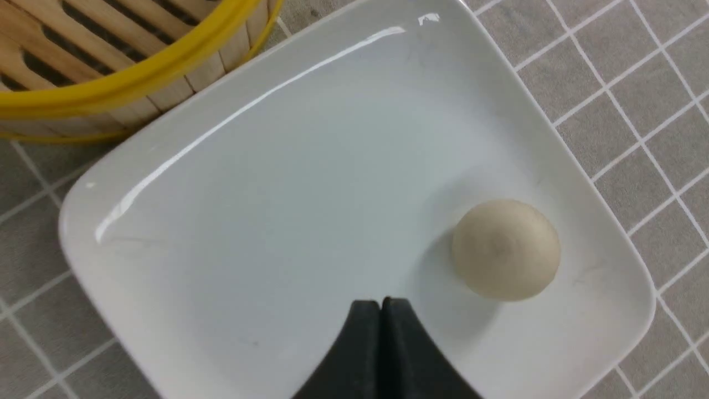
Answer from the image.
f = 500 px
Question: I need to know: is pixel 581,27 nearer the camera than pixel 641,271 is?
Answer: No

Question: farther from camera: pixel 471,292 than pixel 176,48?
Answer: Yes

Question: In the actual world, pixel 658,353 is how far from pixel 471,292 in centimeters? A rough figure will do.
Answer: ~13 cm

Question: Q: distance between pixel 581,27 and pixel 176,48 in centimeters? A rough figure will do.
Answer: ~25 cm

